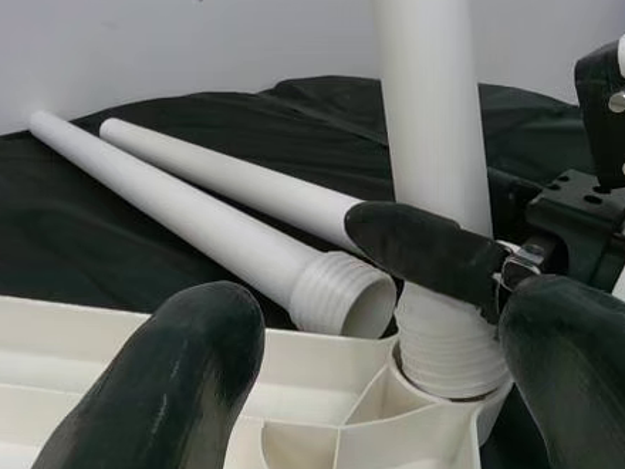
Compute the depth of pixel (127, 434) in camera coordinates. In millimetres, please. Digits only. 60
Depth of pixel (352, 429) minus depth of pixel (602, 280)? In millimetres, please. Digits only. 43
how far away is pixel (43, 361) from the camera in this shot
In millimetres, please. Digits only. 287
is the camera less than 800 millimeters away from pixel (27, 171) Yes.
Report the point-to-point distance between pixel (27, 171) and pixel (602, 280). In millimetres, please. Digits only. 501
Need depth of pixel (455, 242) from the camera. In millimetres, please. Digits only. 194
